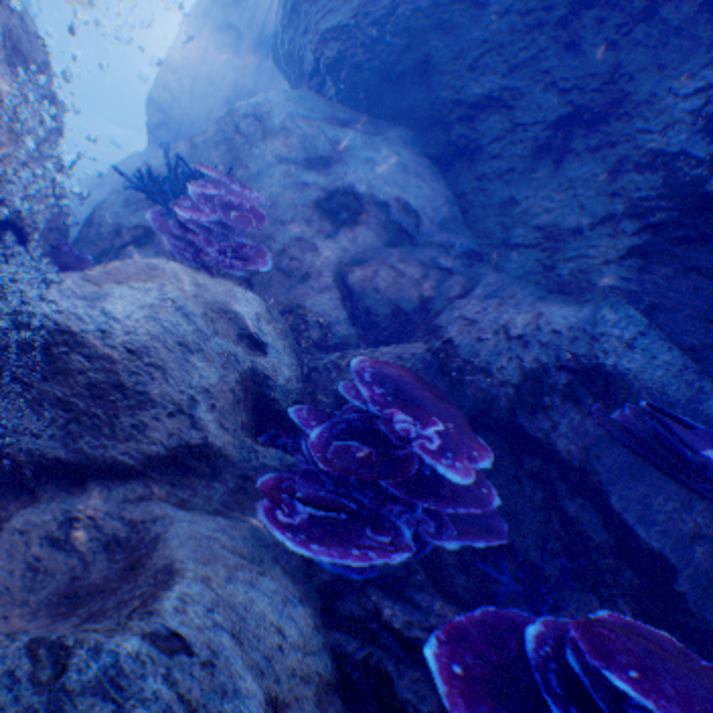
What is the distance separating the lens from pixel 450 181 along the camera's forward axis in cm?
693

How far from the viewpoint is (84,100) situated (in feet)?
112

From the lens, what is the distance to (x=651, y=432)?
435 cm

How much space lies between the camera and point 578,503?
15.3 ft

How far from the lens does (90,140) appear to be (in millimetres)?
26452

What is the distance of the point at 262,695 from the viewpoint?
2487 millimetres

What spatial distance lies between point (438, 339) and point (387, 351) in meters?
0.39

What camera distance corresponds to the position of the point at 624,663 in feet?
9.07

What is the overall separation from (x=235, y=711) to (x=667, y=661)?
5.94 ft

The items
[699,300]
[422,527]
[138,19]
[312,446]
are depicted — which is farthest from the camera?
[138,19]

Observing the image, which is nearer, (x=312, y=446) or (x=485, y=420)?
(x=312, y=446)

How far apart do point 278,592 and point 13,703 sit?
149cm

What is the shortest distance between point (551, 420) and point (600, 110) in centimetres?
263

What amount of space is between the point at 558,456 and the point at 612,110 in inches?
111

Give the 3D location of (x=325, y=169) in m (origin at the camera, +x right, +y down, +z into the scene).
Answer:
(-0.38, -2.02, 7.08)

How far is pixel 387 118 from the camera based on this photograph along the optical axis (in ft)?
24.7

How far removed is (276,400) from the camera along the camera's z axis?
454cm

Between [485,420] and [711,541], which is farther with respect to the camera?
[485,420]

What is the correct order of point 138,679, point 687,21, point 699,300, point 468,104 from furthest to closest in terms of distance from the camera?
point 468,104, point 687,21, point 699,300, point 138,679

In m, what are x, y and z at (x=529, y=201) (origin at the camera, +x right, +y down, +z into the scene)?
(1.45, -1.34, 5.96)

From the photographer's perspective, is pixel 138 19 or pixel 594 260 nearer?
pixel 594 260

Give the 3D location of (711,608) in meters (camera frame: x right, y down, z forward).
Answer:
(1.92, 1.40, 3.91)

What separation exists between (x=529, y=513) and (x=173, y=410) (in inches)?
104
